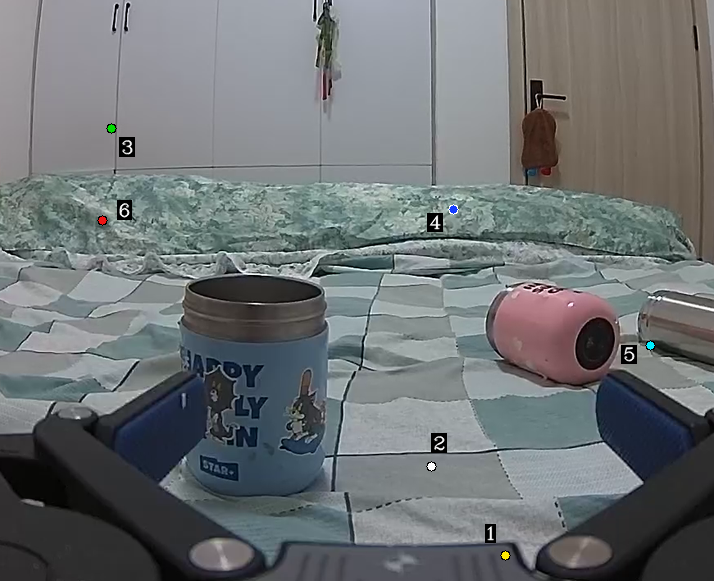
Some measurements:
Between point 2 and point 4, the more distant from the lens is point 4.
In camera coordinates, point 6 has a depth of 49 in.
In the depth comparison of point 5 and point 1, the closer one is point 1.
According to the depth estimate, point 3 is 93 in from the camera.
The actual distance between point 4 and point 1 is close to 45 in.
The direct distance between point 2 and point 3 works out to 95 in.
